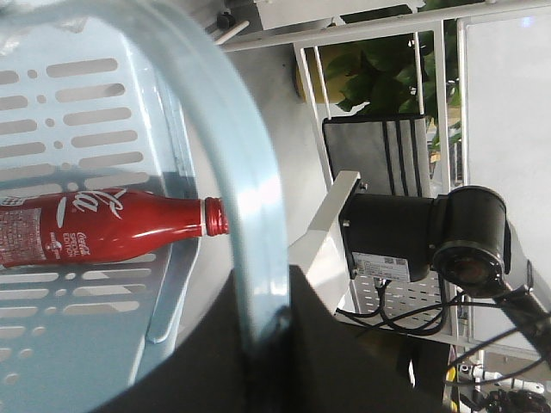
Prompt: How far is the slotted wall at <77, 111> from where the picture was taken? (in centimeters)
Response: The slotted wall at <77, 111> lies at roughly 28.3 cm from the camera.

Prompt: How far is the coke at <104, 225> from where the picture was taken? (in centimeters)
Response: The coke at <104, 225> lies at roughly 27.2 cm from the camera.

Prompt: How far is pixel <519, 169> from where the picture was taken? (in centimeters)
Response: Pixel <519, 169> lies at roughly 94.8 cm from the camera.

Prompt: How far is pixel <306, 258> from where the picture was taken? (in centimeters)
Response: Pixel <306, 258> lies at roughly 39.2 cm from the camera.

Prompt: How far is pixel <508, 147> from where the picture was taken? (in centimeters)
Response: Pixel <508, 147> lies at roughly 95.0 cm from the camera.

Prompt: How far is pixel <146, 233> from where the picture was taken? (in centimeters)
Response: Pixel <146, 233> lies at roughly 27.7 cm from the camera.

